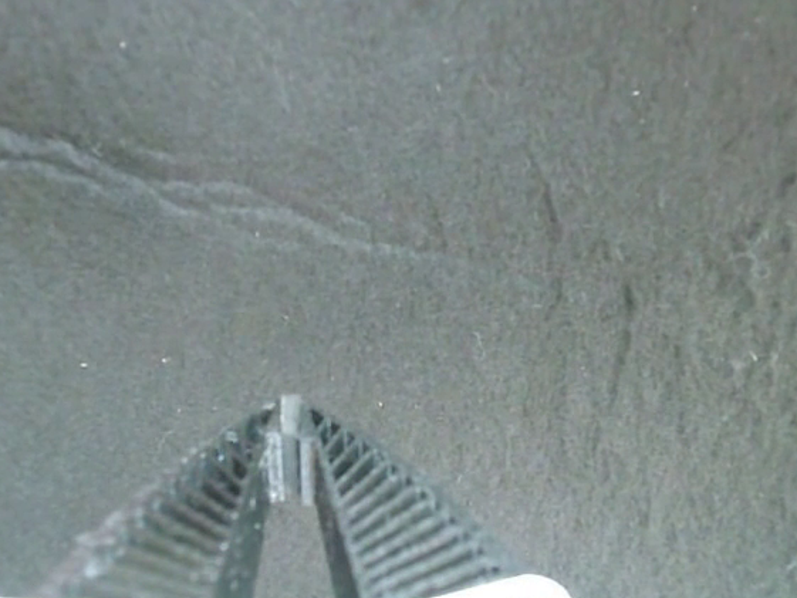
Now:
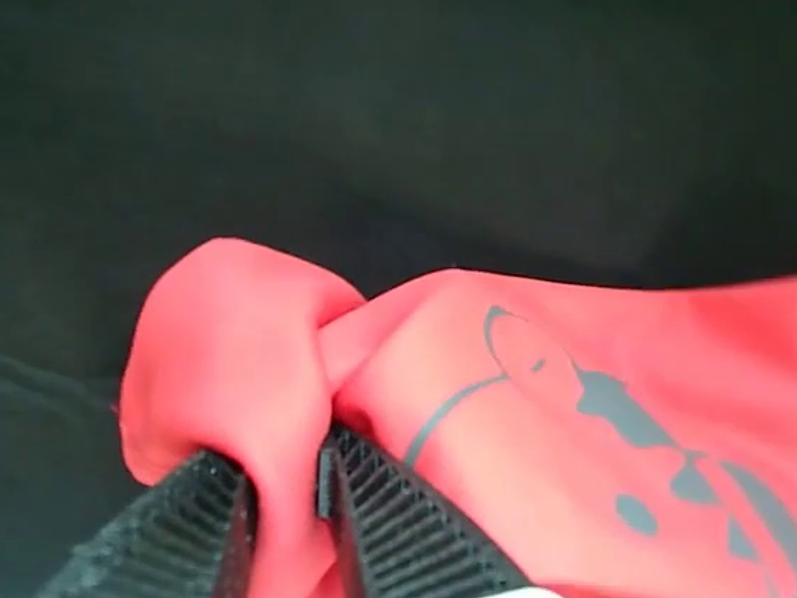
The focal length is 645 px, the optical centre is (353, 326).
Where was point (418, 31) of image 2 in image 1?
out of view
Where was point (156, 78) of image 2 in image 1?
out of view
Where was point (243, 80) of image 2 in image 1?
out of view
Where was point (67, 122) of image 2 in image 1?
out of view
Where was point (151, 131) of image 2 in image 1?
out of view
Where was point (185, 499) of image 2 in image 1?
on the gripper
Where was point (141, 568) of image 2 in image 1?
on the gripper
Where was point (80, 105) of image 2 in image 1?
out of view
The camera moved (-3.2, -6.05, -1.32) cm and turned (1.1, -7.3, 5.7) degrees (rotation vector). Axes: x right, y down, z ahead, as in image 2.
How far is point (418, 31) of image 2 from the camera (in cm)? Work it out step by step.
Match in image 1: out of view, so can't triangulate
Depth ≈ 18.8 cm
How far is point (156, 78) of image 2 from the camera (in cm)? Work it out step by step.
Match in image 1: out of view, so can't triangulate
Depth ≈ 19.4 cm
